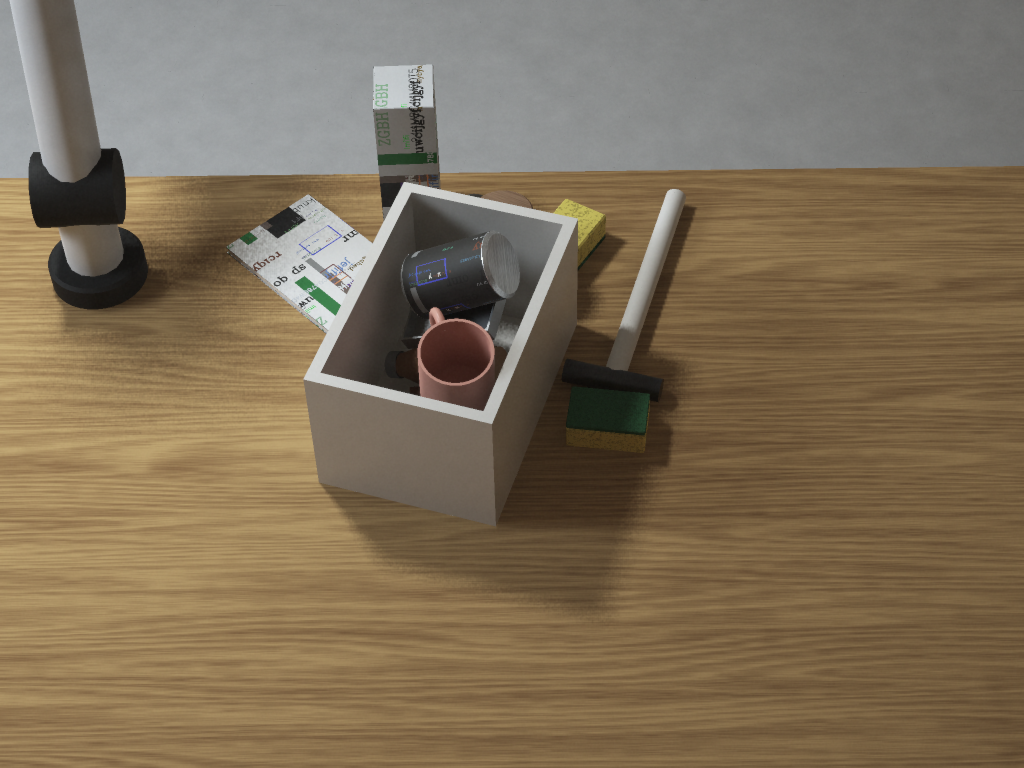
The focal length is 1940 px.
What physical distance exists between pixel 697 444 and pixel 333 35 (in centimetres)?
167.6

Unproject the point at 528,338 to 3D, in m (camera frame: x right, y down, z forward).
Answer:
(0.017, -0.047, 1.988)

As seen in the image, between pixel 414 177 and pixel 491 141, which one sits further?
pixel 491 141

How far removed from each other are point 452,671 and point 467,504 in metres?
0.189

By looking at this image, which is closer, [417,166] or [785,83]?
[417,166]

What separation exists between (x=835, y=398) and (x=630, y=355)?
232 mm

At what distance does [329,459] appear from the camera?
204.5cm

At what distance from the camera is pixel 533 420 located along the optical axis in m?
2.108

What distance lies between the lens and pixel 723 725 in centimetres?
188.2

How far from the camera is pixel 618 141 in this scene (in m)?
3.339

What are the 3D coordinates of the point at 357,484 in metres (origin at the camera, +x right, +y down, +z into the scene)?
(-0.164, 0.107, 2.063)

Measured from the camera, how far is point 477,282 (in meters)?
2.033

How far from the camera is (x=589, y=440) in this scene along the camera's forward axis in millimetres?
2096

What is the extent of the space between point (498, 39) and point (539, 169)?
35.1 cm

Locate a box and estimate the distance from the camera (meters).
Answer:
(405, 129), 2.198 meters

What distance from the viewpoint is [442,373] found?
204.9cm

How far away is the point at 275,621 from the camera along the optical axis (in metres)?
1.968

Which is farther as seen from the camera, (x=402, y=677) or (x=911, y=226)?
(x=911, y=226)

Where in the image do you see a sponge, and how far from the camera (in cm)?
[607, 419], 208.6 cm
